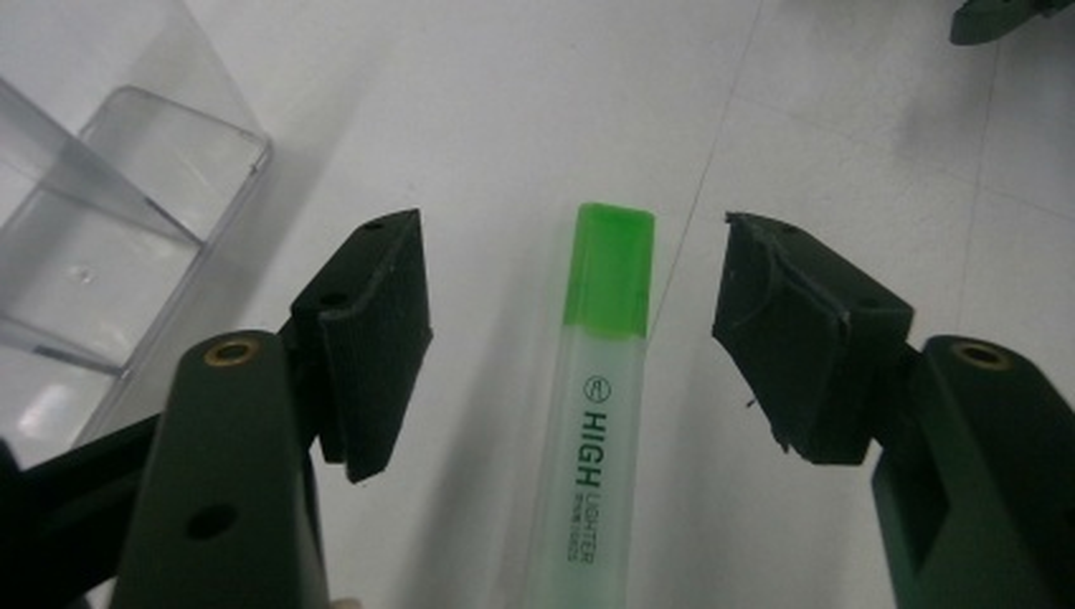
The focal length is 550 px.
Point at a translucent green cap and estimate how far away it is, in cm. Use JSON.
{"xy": [607, 308], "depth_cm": 14.9}
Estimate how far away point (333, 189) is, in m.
0.174
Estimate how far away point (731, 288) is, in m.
0.107
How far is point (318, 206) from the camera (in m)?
0.172
